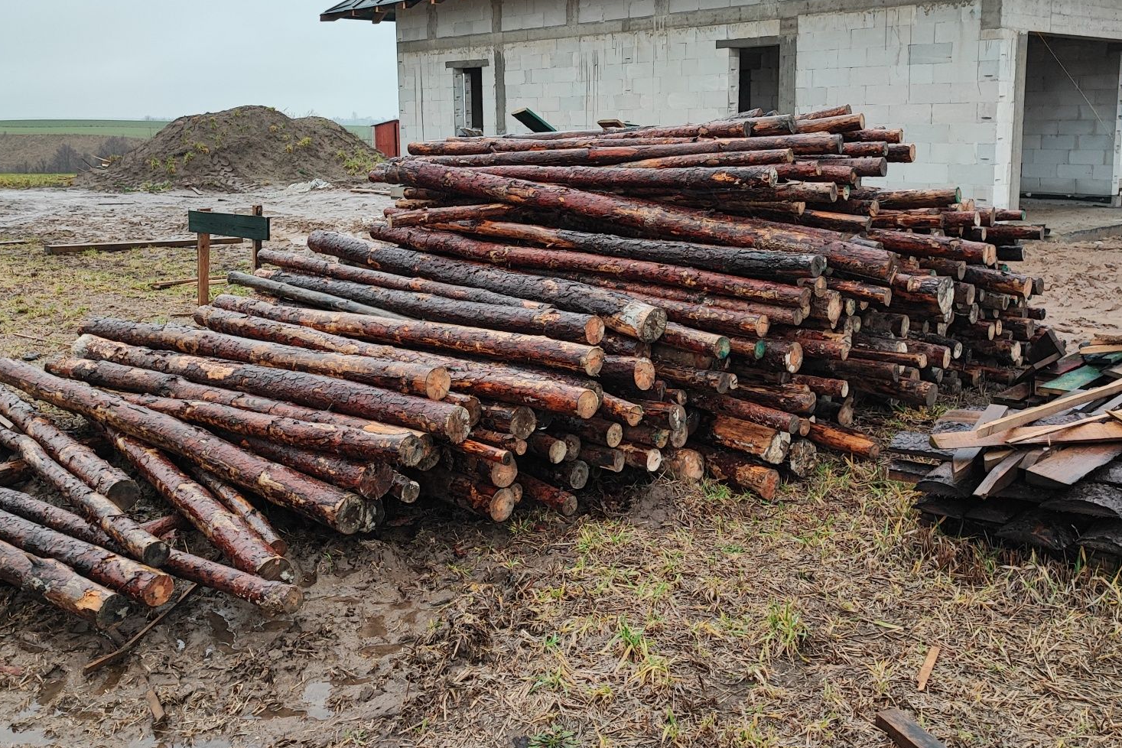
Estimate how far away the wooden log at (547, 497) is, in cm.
541.4
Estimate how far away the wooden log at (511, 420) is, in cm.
509.4
